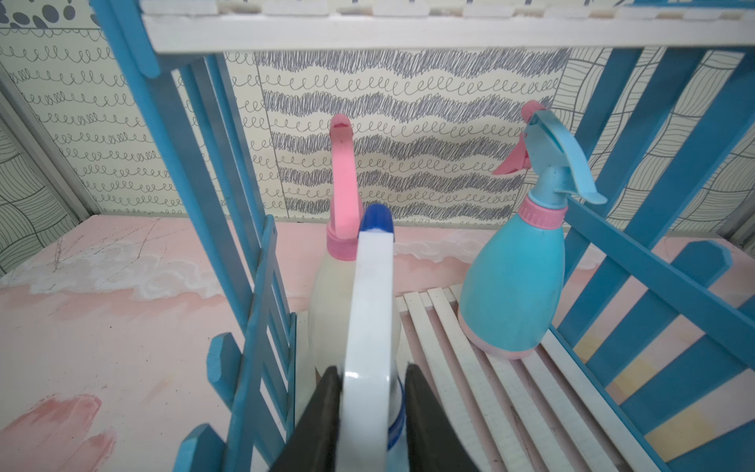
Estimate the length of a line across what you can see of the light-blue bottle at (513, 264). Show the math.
Real span ≈ 19.2 cm
Endpoints: (477, 346), (572, 136)
Apparent span = √((572 − 477)² + (346 − 136)²) = 230 px
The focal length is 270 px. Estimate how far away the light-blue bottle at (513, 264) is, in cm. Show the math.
Depth = focal length × real span ÷ apparent span = 270 × 19.2 ÷ 230 = 22.5 cm
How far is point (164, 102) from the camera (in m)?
0.09
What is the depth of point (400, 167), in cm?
43.8
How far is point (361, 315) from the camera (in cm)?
8.4
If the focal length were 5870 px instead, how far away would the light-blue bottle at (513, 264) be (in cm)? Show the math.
Depth = focal length × real span ÷ apparent span = 5870 × 19.2 ÷ 230 = 490.0 cm
